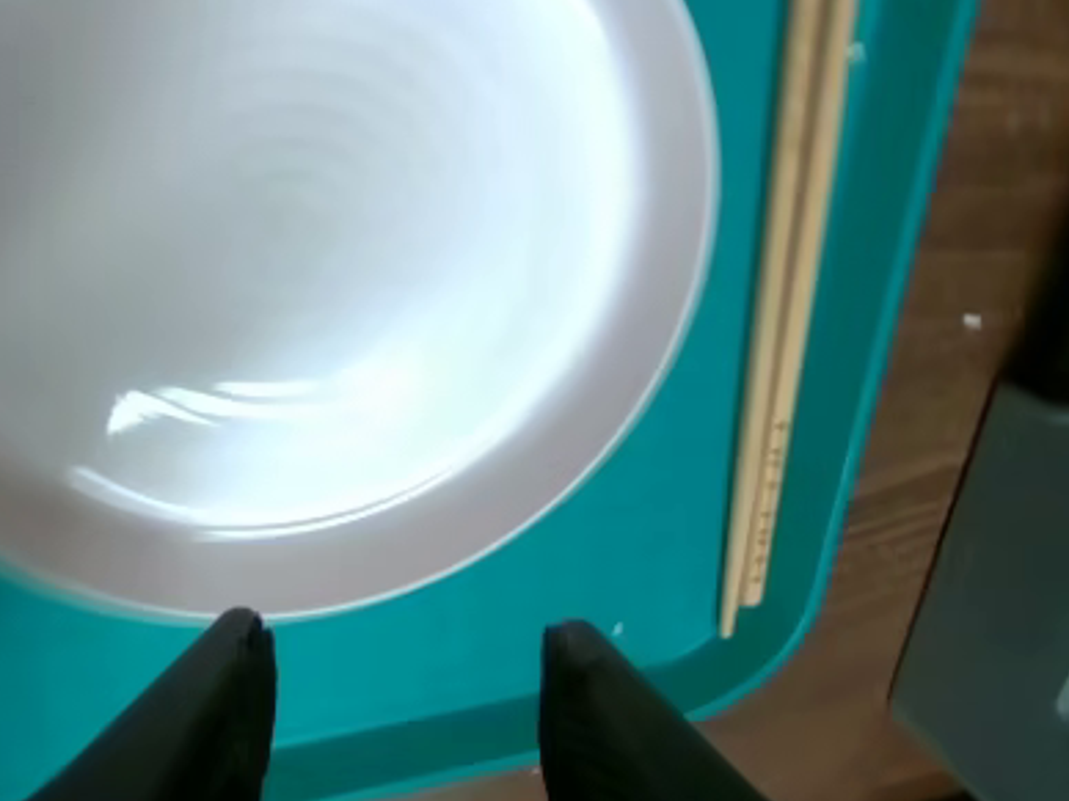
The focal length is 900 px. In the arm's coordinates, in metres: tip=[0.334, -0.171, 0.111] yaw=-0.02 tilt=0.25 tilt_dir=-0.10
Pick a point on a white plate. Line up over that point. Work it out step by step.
White plate: at (246, 152)
Going straight down, the gripper lands at: (274, 260)
Gap right in the picture ~ -0.004 m
Gap up in the picture ~ 0.024 m
Picture right, in the arm's axes = (cos(yaw), sin(yaw)) = (cos(-0.02), sin(-0.02)) = (1.000, -0.020)
Picture up, in the arm's axes = (-sin(yaw), cos(yaw)) = (0.020, 1.000)
Move = gap right * picture right + gap up * picture up = -0.004 * (1.000, -0.020) + 0.024 * (0.020, 1.000) = (-0.004, 0.024) m
Goal = tip + move = (0.334, -0.171) + (-0.004, 0.024) = (0.330, -0.147) m
Length of the move = sqrt((-0.004)**2 + 0.024**2) = 0.024 m
Lined up before moving (within 0.02 m)? 0.024 >= 0.02, so no
